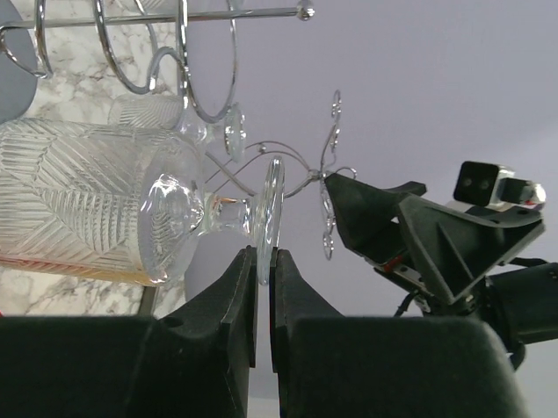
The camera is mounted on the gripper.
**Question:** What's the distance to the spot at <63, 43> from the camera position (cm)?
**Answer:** 42.2 cm

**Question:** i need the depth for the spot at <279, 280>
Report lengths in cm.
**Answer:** 10.3 cm

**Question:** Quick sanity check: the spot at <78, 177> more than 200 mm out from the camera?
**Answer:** Nope

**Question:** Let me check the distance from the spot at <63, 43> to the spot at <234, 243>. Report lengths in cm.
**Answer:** 51.8 cm

